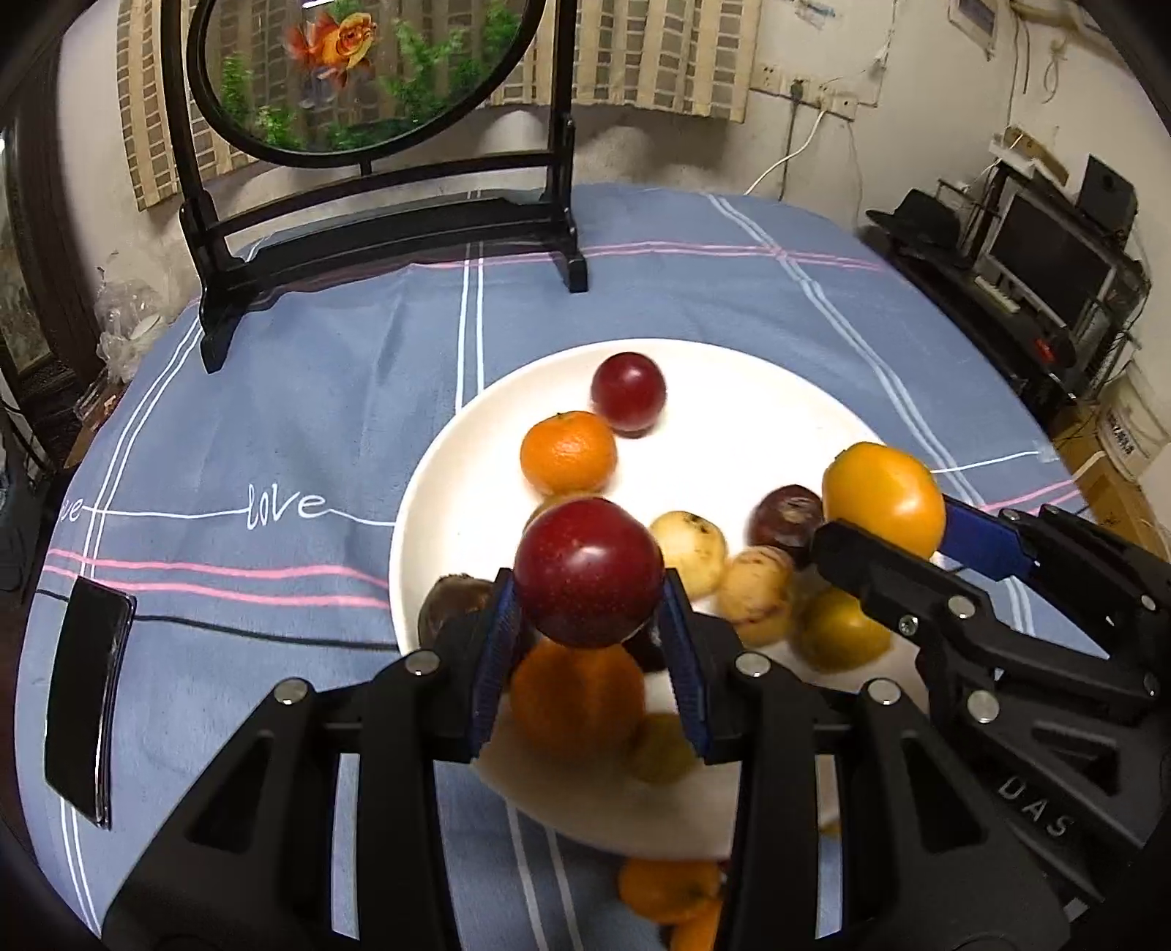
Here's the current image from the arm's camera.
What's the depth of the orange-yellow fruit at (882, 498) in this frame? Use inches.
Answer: Roughly 3.9 inches from the viewpoint.
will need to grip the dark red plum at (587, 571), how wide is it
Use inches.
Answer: 1.4 inches, roughly.
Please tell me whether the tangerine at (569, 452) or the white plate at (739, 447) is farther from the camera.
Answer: My answer is the white plate.
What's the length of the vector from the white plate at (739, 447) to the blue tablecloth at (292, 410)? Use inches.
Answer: I'd say 11.0 inches.
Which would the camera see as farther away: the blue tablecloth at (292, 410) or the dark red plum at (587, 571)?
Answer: The blue tablecloth, I'd say.
